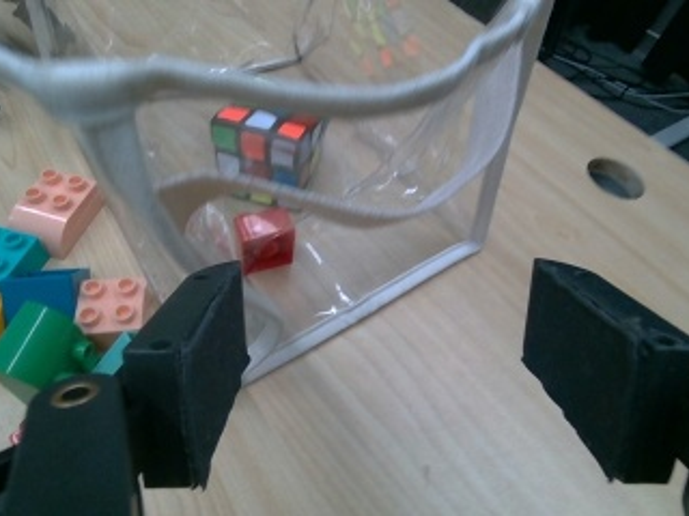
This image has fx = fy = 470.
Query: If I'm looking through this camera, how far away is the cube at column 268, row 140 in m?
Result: 0.271m
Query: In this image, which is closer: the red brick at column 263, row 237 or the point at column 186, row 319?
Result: the point at column 186, row 319
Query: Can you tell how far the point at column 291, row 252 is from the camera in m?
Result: 0.282m
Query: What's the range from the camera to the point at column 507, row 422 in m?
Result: 0.251m
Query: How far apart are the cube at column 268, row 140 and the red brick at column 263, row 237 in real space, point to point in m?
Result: 0.058m
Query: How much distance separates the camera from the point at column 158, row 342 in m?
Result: 0.066m
